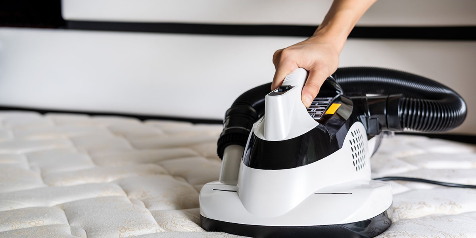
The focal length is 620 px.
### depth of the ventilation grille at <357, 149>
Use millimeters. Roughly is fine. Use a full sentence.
Along the camera's viewing axis, the ventilation grille at <357, 149> is 822 mm out.

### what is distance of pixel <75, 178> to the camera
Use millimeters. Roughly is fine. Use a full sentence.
Along the camera's viewing axis, pixel <75, 178> is 1019 mm out.

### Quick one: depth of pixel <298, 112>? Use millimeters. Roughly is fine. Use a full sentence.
The depth of pixel <298, 112> is 759 mm.

